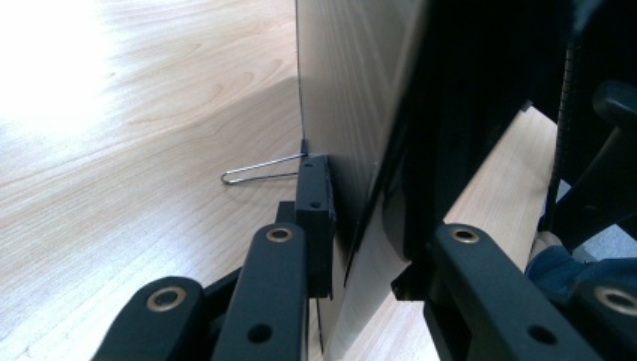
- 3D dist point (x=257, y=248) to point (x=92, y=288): 0.187 m
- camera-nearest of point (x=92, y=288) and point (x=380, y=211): point (x=380, y=211)
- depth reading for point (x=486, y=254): 0.069 m
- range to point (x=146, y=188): 0.246 m
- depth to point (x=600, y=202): 0.424 m
